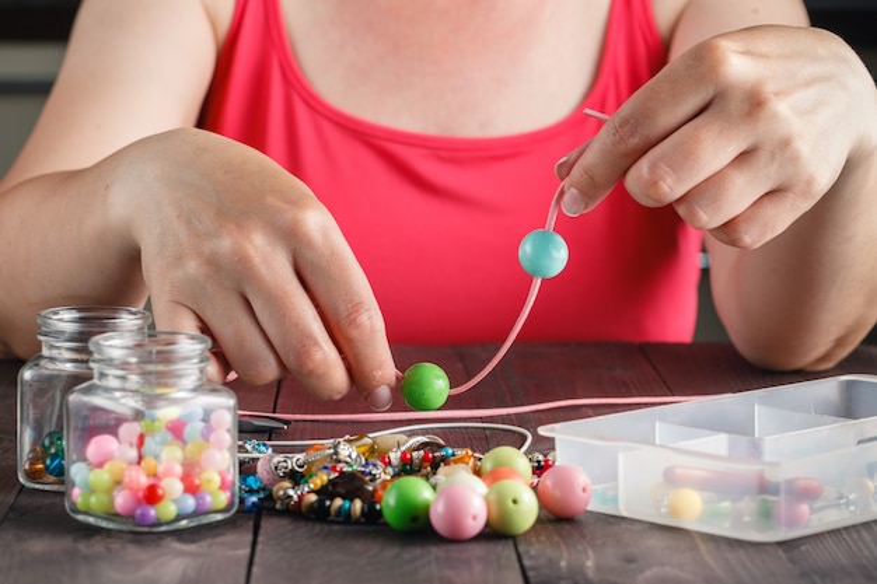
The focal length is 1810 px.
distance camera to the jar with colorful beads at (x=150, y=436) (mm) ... 646
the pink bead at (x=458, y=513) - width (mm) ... 20
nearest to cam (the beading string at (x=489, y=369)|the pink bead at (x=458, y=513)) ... pink bead
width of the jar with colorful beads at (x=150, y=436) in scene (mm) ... 61
